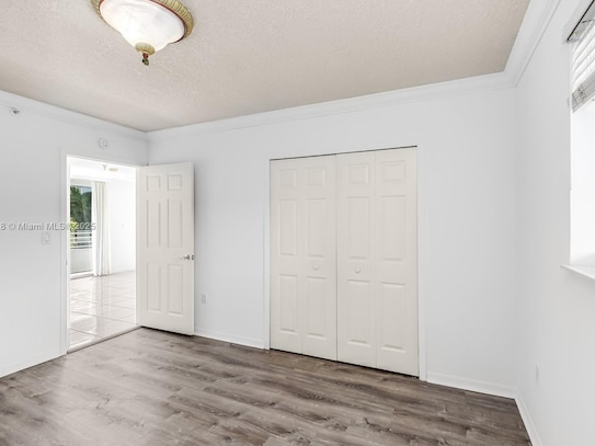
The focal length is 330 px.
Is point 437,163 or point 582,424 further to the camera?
point 437,163

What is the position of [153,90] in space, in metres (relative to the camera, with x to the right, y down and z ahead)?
(-1.28, -1.19, 3.02)

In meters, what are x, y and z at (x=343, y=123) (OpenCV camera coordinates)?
(0.46, -0.98, 3.27)

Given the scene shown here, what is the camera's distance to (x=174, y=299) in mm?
4163

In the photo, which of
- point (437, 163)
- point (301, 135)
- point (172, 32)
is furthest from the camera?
point (301, 135)

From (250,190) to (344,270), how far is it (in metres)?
1.40

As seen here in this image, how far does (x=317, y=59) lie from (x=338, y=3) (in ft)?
2.09

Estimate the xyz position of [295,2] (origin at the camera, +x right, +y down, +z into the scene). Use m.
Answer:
(-0.01, -1.18, 1.79)

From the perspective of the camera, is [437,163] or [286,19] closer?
[286,19]

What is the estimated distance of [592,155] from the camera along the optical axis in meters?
1.36

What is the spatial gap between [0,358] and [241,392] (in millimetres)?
2266

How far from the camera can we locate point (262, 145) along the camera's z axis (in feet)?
12.2

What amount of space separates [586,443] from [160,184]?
14.4ft

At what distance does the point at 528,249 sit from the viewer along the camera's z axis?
222 centimetres

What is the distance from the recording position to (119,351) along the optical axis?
11.8 feet

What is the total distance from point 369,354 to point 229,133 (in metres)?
2.85

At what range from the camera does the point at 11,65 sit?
2548mm

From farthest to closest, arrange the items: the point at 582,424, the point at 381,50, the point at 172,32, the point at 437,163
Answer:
the point at 437,163 > the point at 381,50 > the point at 172,32 > the point at 582,424

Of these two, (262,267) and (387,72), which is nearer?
(387,72)

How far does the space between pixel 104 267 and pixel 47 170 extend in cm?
558

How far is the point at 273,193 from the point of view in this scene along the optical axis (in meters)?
3.65

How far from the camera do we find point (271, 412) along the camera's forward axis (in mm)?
2411

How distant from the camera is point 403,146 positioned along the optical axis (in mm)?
2994
